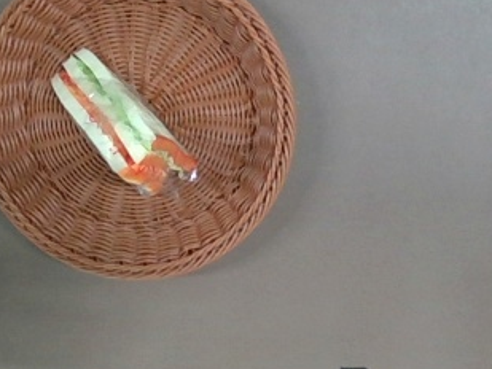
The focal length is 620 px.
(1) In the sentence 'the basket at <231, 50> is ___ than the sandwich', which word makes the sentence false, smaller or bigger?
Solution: smaller
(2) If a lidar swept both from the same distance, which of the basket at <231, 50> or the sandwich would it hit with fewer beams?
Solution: the sandwich
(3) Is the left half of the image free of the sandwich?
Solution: no
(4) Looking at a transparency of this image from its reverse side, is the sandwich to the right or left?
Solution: right
